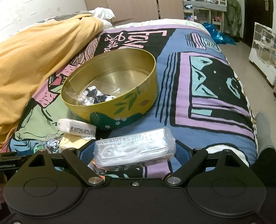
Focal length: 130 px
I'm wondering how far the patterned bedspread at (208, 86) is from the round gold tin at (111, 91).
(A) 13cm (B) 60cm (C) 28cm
(C)
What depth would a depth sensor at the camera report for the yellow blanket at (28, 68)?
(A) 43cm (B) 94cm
(A)
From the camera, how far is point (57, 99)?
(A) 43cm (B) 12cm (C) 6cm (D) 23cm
(A)
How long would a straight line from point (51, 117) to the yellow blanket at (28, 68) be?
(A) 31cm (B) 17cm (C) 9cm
(A)
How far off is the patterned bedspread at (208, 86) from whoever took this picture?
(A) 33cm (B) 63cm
(A)
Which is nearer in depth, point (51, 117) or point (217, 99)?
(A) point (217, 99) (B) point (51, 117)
(A)
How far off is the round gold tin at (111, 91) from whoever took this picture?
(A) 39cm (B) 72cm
(A)
